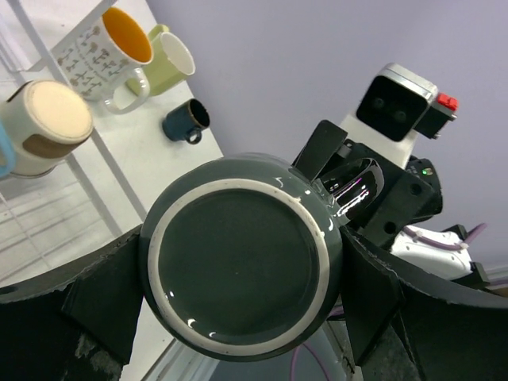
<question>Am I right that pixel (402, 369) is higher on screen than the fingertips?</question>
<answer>No.</answer>
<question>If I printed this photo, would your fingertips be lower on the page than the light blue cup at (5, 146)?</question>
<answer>Yes.</answer>
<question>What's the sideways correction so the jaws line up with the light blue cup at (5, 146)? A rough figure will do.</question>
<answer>0.20 meters to the left.</answer>
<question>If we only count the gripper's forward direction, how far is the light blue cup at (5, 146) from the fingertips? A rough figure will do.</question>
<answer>0.12 meters.</answer>
